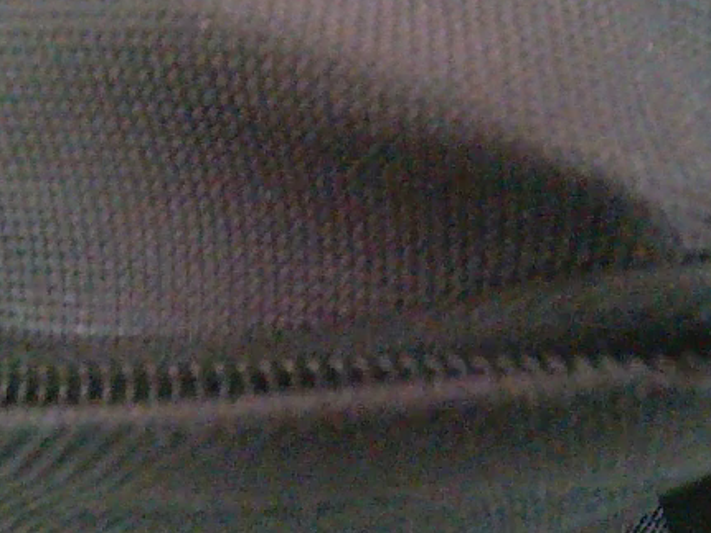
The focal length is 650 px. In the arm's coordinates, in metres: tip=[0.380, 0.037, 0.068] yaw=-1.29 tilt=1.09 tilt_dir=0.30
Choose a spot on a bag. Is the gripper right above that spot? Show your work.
Bag: pixel (330, 213)
Where the gripper would land: (343, 464)
Error right in the picture ≈ 0.002 m
Error up in the picture ≈ 0.005 m
Picture right, in the arm's axes = (cos(yaw), sin(yaw)) = (cos(-1.29), sin(-1.29)) = (0.277, -0.961)
Picture up, in the arm's axes = (-sin(yaw), cos(yaw)) = (0.961, 0.277)
Move = error right × picture right + error up × picture up = 0.002 × (0.277, -0.961) + 0.005 × (0.961, 0.277) = (0.005, -0.001) m
Target = tip + move = (0.380, 0.037) + (0.005, -0.001) = (0.385, 0.036) m
Distance to move = √(0.005² + (-0.001)²) = 0.005 m
Lined up (within 0.02 m)? 0.005 < 0.02, so yes
